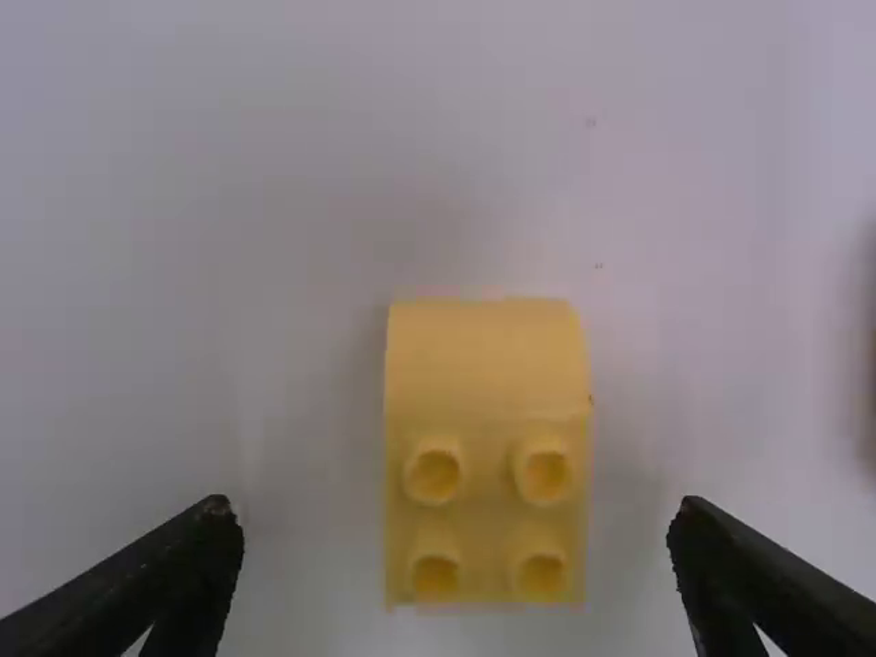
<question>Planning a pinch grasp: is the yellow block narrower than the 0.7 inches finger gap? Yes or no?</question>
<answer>no</answer>
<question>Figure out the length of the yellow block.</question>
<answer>I make the yellow block about 2 inches.</answer>
